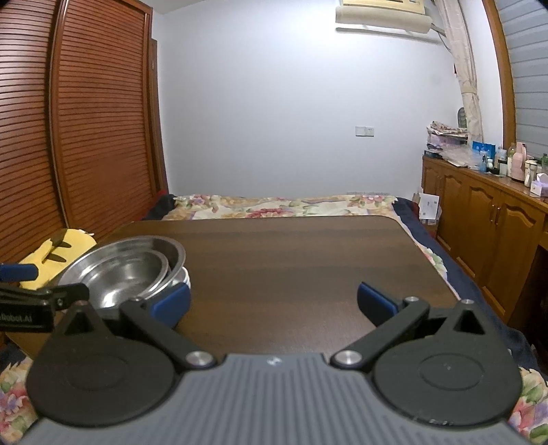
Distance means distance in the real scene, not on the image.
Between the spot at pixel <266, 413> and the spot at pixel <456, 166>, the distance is 6 ft.
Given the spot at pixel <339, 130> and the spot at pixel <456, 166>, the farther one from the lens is the spot at pixel <339, 130>.
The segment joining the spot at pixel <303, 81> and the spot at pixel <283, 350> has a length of 7 ft.
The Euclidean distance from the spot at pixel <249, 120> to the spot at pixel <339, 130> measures 3 ft.
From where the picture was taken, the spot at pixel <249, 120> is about 7 ft away.
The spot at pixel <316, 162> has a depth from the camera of 7 ft.
